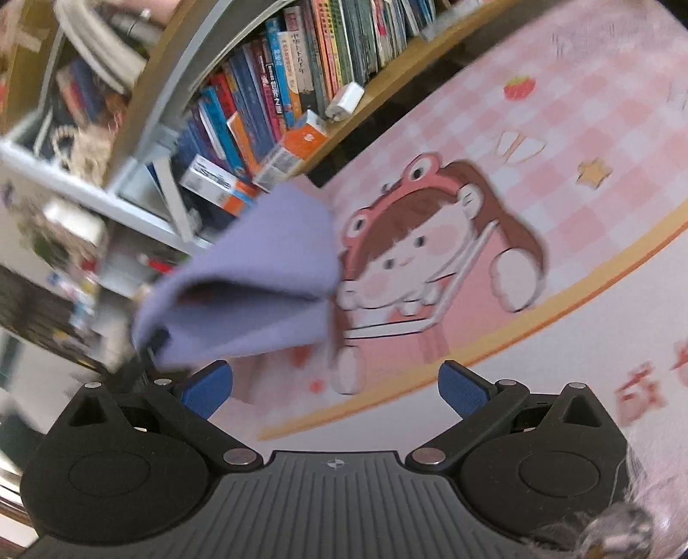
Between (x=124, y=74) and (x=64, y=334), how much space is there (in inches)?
82.09

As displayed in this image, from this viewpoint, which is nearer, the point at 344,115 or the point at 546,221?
the point at 546,221

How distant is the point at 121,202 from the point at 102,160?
0.091 m

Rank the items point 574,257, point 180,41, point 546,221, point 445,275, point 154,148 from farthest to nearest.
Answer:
point 154,148, point 180,41, point 445,275, point 546,221, point 574,257

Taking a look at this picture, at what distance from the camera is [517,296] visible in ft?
0.589

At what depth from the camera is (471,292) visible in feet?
0.687

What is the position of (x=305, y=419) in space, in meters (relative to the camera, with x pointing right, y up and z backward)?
(-0.026, -0.128, -0.292)

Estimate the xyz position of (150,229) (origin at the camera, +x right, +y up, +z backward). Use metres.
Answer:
(-0.339, 0.107, -0.525)

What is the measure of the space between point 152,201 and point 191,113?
0.212 m

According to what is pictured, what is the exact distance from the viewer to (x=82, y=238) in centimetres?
50.2

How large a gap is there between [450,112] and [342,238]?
19.2cm

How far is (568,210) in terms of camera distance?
16.6 cm

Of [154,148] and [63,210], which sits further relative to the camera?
[154,148]

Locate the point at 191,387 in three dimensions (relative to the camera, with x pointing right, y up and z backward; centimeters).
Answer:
(-4.4, -3.2, -9.2)

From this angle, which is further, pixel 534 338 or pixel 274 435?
pixel 274 435

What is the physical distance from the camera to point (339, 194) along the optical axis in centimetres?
41.6

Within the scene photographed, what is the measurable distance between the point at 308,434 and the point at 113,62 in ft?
1.653

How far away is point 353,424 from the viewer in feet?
0.801

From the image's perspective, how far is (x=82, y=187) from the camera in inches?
17.07

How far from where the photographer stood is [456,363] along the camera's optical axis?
116 mm

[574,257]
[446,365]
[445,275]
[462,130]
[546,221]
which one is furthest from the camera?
[462,130]

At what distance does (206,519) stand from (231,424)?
0.418 m

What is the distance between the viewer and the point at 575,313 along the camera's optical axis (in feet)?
0.473
